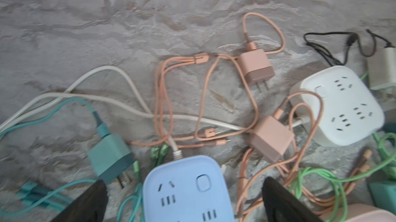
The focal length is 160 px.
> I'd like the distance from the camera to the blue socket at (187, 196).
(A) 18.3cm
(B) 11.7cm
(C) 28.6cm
(A) 18.3cm
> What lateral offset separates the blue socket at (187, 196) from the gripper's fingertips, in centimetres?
0.5cm to the right
